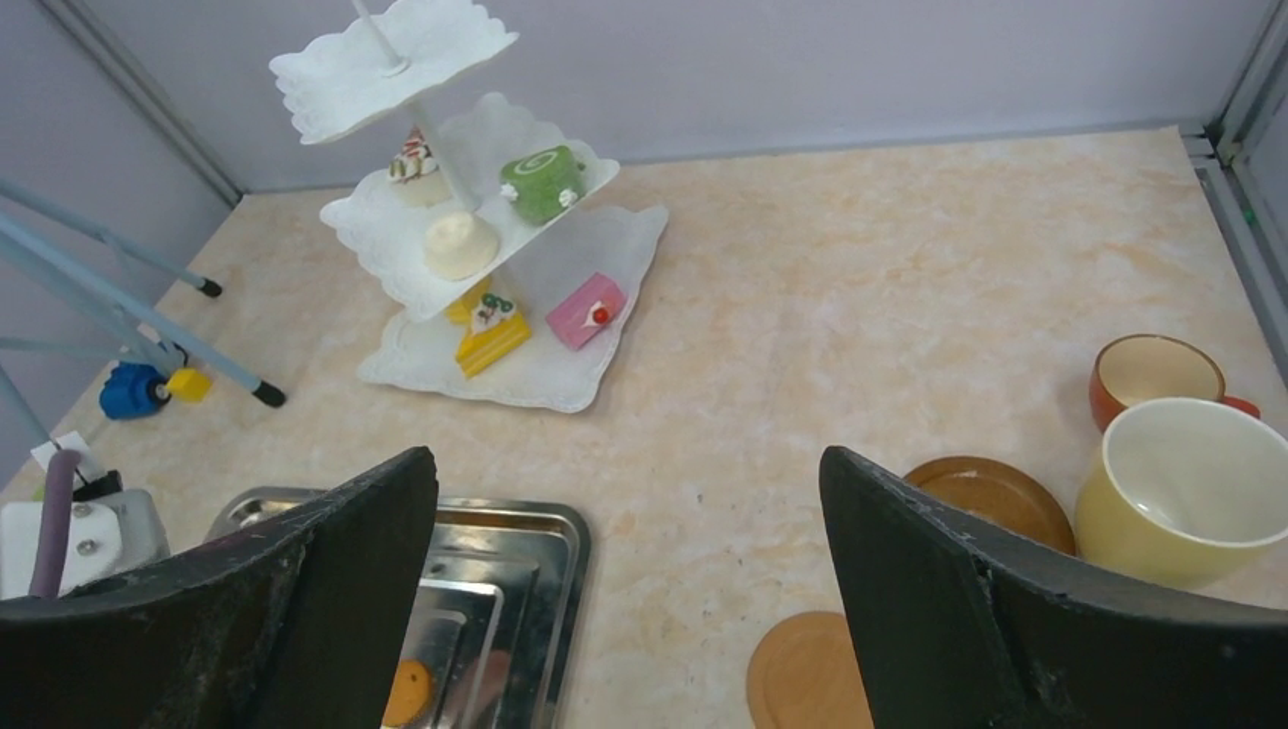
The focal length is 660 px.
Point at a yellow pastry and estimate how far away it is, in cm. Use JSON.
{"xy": [498, 333], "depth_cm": 59.0}
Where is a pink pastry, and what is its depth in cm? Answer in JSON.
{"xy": [588, 310], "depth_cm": 57.3}
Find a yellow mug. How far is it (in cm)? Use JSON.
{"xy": [1182, 500], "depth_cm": 38.4}
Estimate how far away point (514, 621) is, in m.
0.455
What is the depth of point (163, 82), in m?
0.822
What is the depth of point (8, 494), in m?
0.665
